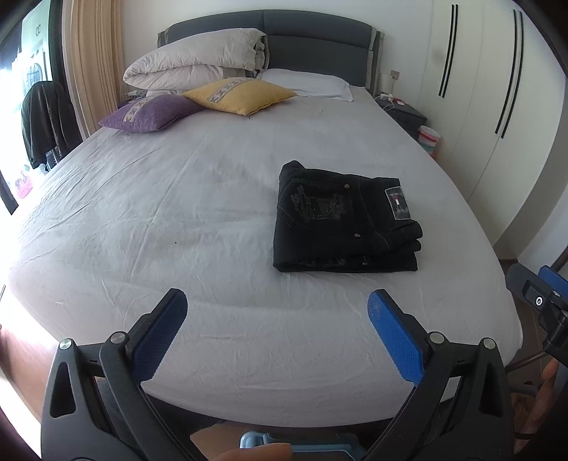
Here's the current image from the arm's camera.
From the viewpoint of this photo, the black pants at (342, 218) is 36 cm away.
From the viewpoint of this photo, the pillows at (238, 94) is 75 cm away.
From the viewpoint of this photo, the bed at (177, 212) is 39 cm away.
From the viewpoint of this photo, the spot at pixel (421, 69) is 133 cm away.
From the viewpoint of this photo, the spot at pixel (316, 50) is 126 cm away.
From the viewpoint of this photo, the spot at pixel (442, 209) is 45 cm away.
